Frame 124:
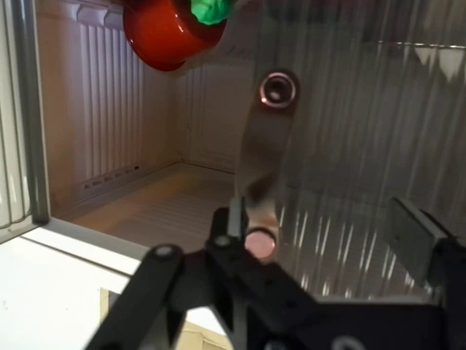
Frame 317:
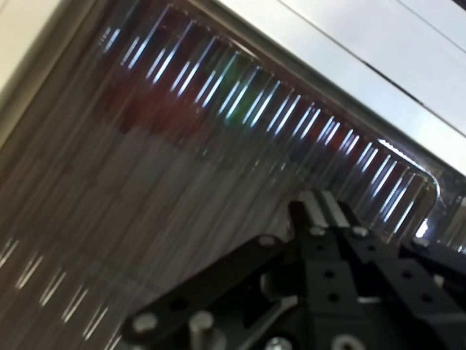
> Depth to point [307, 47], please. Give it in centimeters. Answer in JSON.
{"value_cm": 16.4}
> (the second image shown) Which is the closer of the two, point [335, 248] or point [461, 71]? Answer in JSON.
{"value": "point [335, 248]"}
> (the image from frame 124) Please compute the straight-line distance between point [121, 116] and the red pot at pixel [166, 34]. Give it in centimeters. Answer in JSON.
{"value_cm": 11.7}
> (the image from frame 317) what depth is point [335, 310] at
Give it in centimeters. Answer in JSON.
{"value_cm": 8.3}
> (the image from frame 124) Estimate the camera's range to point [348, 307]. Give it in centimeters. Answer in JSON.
{"value_cm": 9.2}
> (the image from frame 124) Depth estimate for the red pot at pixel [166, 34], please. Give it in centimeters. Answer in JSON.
{"value_cm": 38.3}
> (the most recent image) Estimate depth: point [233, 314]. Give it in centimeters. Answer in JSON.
{"value_cm": 9.9}
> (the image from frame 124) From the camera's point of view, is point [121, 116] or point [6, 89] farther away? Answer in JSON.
{"value": "point [121, 116]"}
